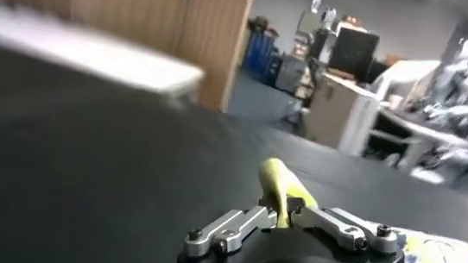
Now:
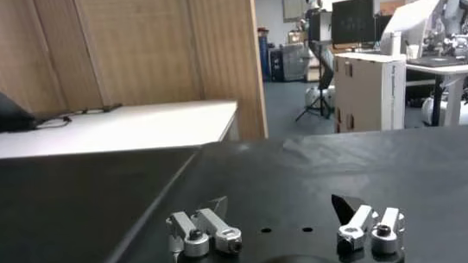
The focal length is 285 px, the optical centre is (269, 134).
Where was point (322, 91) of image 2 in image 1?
[302, 109]
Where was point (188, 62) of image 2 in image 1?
[176, 13]
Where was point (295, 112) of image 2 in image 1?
[270, 116]
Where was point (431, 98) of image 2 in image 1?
[396, 154]
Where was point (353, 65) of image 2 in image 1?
[333, 88]
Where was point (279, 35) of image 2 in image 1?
[287, 44]
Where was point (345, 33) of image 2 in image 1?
[342, 60]
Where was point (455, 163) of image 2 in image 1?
[373, 196]
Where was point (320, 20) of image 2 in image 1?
[326, 41]
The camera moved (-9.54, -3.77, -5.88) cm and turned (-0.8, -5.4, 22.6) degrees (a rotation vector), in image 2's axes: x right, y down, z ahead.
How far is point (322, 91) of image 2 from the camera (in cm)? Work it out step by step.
Match in image 1: (302, 109)
Lens distortion: small
With the camera's turn undone = (302, 109) rotated by (0.8, 5.4, -22.6) degrees = (316, 89)
Parallax in x = 316 - 322 = -6 px, too small to triangulate
Depth: about 379.7 cm
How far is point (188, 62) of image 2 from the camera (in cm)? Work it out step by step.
Match in image 1: (176, 13)
Lens distortion: small
With the camera's turn undone = (176, 13) rotated by (0.8, 5.4, -22.6) degrees = (165, 51)
Parallax in x = 165 - 188 = -23 px
Pixels from centre = 165 - 269 = -104 px
Depth = (focal length * move right - pixels from centre * move ahead) / parallax = (285 * (-9.54) - (-104) * (-5.88)) / (-23) = (-2718.9 - 611.52) / (-23) = -3330.42 / (-23) = 144.8 cm
